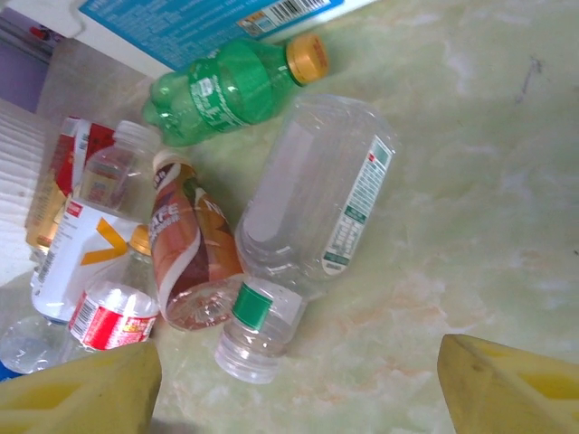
The distance of the green bottle near x=238, y=88 from the green label near x=205, y=89 is about 2.6 cm.
From the image, the width of the green bottle is estimated at 5.5 cm.
The green bottle has a depth from the camera of 24.3 cm.
